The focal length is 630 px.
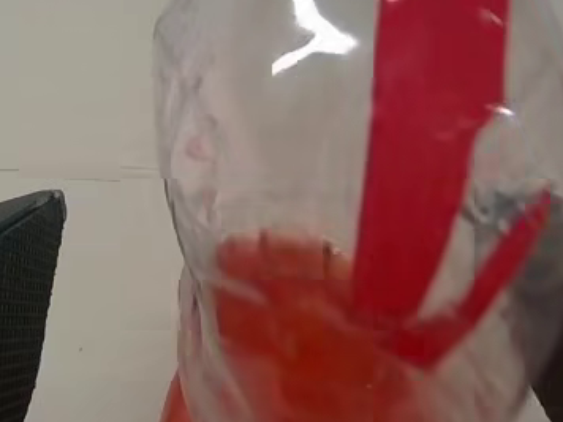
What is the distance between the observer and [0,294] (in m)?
0.072

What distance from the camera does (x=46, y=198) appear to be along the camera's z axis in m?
0.093

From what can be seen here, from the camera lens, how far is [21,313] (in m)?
0.080

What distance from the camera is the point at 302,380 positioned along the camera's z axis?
7.6 cm

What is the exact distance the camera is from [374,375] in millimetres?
74

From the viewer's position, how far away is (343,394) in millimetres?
75

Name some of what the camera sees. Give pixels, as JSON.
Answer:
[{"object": "bottle", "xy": [381, 234]}]
